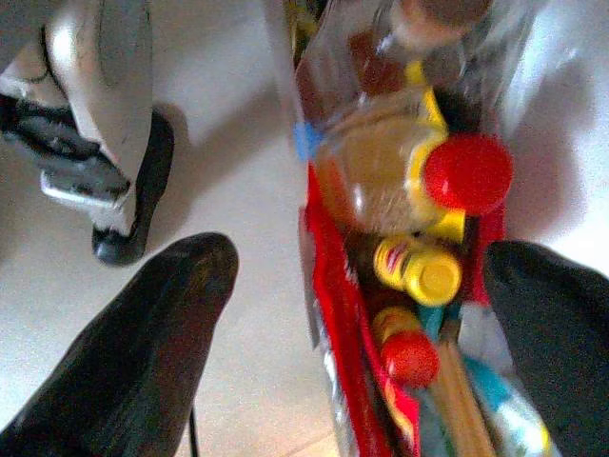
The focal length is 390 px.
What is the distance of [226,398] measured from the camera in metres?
0.575

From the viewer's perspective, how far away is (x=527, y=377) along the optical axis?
0.267 ft

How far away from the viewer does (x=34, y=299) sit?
52.2 centimetres

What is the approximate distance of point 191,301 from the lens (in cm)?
7.3

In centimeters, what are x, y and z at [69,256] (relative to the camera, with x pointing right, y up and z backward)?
(-32.1, -4.4, -52.4)

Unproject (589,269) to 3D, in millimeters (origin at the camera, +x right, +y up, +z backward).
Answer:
(55, -9, -74)

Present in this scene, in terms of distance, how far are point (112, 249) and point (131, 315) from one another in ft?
1.580

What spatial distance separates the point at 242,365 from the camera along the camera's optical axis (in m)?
0.574

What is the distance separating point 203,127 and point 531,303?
0.526m

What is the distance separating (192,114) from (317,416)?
50.0 centimetres

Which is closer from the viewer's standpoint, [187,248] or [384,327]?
[187,248]

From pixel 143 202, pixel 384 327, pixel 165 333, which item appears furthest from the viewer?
pixel 143 202

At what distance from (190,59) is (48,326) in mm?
417

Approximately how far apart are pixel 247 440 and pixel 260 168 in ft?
1.362

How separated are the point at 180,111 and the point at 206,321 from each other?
511 mm

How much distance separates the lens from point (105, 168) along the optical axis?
12.17 inches

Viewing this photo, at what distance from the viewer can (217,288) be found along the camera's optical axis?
87mm

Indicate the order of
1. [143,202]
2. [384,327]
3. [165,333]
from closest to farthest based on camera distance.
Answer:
[165,333] → [384,327] → [143,202]

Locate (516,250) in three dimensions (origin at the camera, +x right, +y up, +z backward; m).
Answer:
(0.049, -0.006, -0.090)

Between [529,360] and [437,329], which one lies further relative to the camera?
[437,329]

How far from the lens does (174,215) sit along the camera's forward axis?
55.0 centimetres

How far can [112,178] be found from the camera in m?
0.329

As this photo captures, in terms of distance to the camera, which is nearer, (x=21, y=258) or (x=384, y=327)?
(x=384, y=327)
